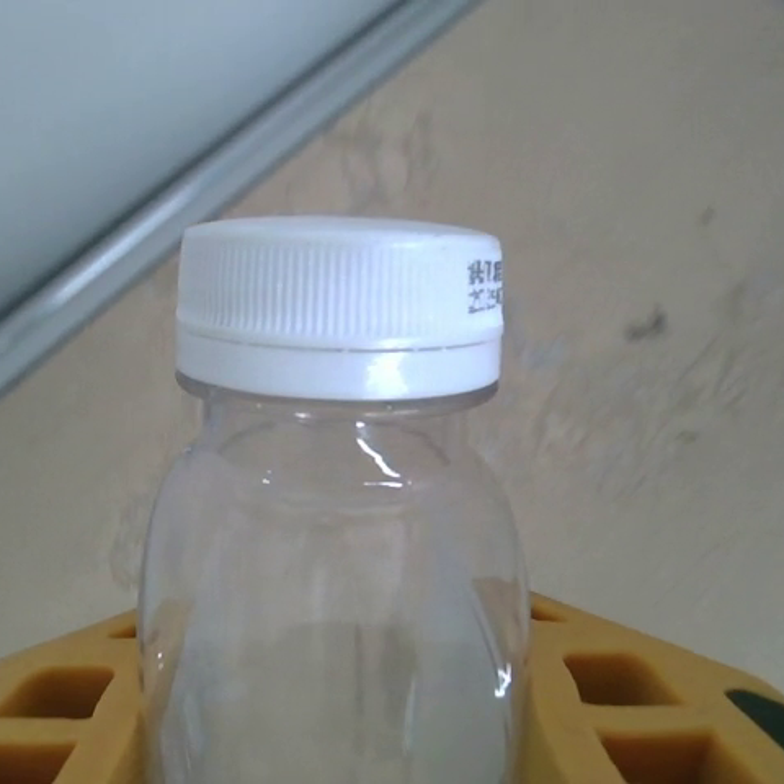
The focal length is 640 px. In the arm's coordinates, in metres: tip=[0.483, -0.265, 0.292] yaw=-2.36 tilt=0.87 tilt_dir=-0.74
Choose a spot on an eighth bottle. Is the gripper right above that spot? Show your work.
Eighth bottle: at (337, 523)
Spot straight below the gripper: (327, 620)
Gap right in the image: about 0.003 m
Gap up in the image: about 0.007 m
Image right, in the arm's axes = (cos(yaw), sin(yaw)) = (cos(-2.36), sin(-2.36)) = (-0.710, -0.704)
Image up, in the arm's axes = (-sin(yaw), cos(yaw)) = (0.704, -0.710)
Move = gap right * image right + gap up * image up = 0.003 * (-0.710, -0.704) + 0.007 * (0.704, -0.710) = (0.003, -0.007) m
Goal = tip + move = (0.483, -0.265) + (0.003, -0.007) = (0.486, -0.272) m
Length of the move = sqrt(0.003^2 + (-0.007)^2) = 0.008 m
Lined up (within 0.02 m)? 0.008 < 0.02, so yes
